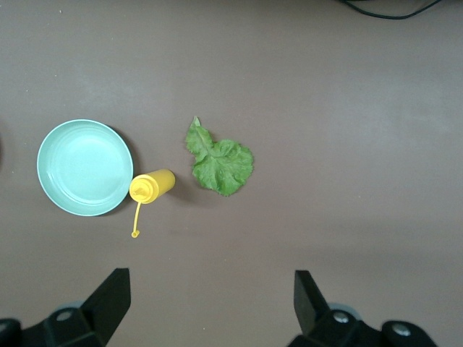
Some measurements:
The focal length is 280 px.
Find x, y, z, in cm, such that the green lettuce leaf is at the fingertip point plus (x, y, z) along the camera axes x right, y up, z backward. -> (-1.1, 7.3, -40.8)
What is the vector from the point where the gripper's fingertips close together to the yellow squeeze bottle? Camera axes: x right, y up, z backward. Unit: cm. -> (-12.0, 4.2, -27.6)
